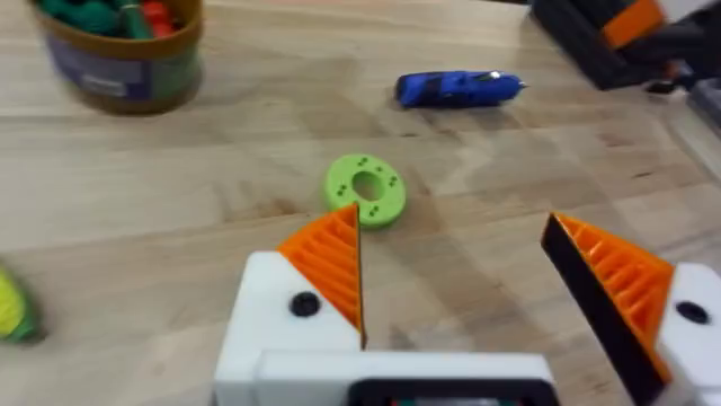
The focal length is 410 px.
Operator: need width of the blue screwdriver at (457,87)
Measure in m. Number only.
Robot: 0.048
Operator: Between the blue screwdriver at (457,87) and the bucket at (118,51), which is further from where the shot was taken?
Robot: blue screwdriver
